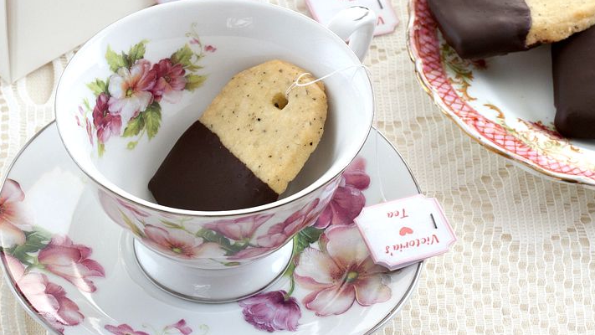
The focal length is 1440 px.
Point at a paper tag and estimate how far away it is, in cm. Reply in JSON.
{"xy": [405, 231], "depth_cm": 43.3}
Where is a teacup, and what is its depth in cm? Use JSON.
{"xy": [173, 95], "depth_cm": 45.9}
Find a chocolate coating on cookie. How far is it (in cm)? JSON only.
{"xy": [207, 175], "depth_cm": 43.9}
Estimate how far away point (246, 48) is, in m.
0.451
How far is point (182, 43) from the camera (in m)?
0.448
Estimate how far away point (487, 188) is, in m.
0.497
